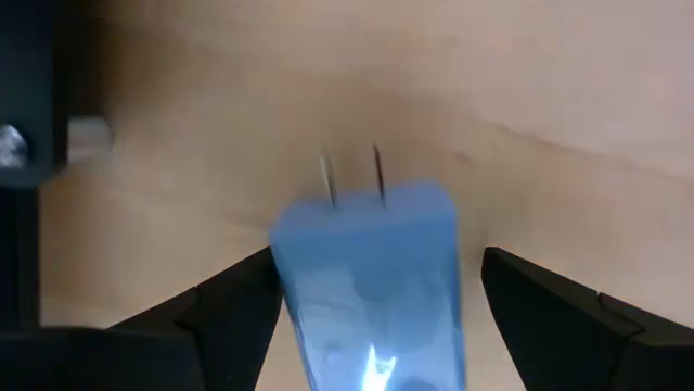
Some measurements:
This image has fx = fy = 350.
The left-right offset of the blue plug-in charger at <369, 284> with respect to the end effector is 5 mm to the left.
